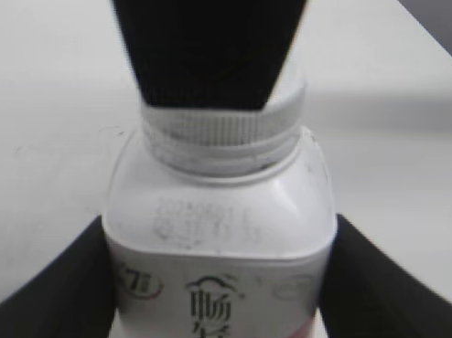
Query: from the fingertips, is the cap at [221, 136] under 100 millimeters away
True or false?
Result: true
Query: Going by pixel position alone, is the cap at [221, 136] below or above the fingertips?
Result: above
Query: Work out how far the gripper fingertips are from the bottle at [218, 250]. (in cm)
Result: 2.5 centimeters
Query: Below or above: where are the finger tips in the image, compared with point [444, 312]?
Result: above
